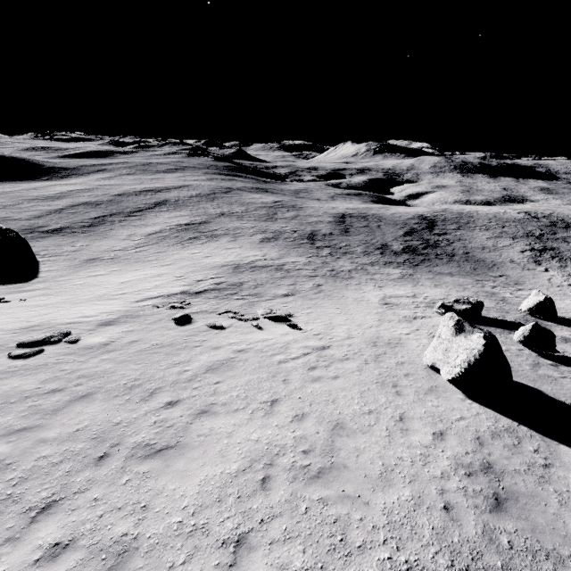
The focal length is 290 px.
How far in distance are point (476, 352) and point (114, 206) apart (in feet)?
249

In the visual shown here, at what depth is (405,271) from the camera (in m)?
36.9

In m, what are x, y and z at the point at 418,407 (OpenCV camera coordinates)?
(4.49, 4.10, 9.60)

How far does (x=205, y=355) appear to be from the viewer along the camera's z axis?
12.5m

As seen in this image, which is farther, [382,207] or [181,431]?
[382,207]

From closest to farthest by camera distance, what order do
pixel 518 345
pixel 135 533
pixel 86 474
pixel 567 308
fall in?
pixel 135 533 → pixel 86 474 → pixel 518 345 → pixel 567 308

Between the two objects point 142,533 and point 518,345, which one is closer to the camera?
point 142,533

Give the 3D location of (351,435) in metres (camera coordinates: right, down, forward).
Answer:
(1.91, 4.32, 8.21)

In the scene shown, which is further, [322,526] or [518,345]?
[518,345]

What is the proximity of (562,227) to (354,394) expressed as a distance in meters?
77.9

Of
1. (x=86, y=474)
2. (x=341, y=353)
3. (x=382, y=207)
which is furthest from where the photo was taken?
(x=382, y=207)

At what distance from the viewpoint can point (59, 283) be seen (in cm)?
2734

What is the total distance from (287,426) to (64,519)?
5.26 m

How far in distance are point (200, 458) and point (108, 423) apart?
10.4 ft

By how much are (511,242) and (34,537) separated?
66172 mm

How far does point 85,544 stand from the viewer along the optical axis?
5.29 m

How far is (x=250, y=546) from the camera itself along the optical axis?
5.42 metres

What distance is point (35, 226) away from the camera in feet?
174

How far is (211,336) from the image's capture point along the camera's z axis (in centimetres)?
1466

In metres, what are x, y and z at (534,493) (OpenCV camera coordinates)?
(6.00, 5.01, 6.87)

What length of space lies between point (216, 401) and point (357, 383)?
5.19 metres

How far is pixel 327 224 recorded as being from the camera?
182ft

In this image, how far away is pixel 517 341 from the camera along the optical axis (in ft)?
49.1
